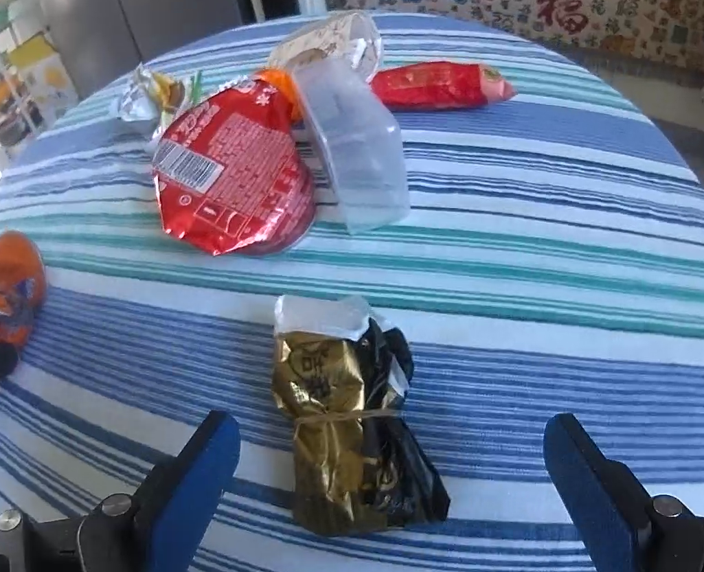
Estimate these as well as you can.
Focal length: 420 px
- Which of these is closer to the viewer: the surface at (687, 262) or the surface at (395, 44)?
- The surface at (687, 262).
- What's the z-distance of the surface at (192, 450) from the camera, in mm?
- 92 millimeters.
- Which sits further from the lens, the surface at (435, 546) or the surface at (435, 310)?
- The surface at (435, 310).
- Determine whether the surface at (106, 27) is positioned at a distance of less than 2000 millimeters from the camera. Reply YES or NO.
- YES.
- Let me know the depth of the surface at (650, 241). Give it in mm.
- 177 millimeters.
- How far do you reckon the surface at (650, 241) is from the surface at (106, 27), in mm?
- 1420 millimeters.
- Kindly provide the distance between the surface at (435, 546) and the surface at (395, 44). Give it in mm.
- 381 millimeters.
